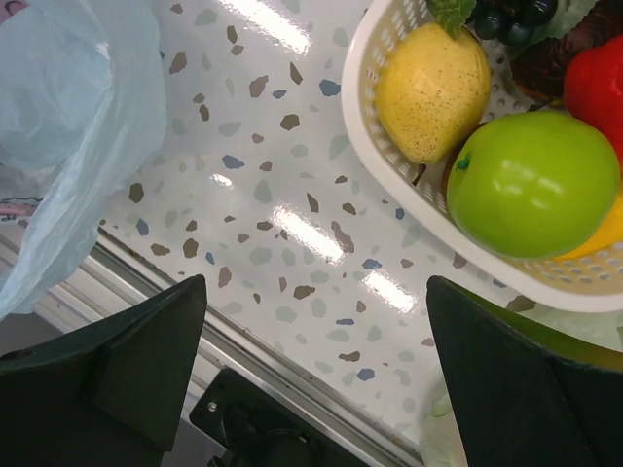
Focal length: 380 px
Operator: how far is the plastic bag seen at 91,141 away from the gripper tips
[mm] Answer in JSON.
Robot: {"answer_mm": 129}
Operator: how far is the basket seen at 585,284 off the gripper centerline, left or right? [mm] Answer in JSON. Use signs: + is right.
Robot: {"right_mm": 168}
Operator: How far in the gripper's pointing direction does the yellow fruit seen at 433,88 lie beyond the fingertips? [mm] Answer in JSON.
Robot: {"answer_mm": 129}
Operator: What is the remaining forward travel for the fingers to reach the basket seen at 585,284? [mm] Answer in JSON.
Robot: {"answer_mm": 48}
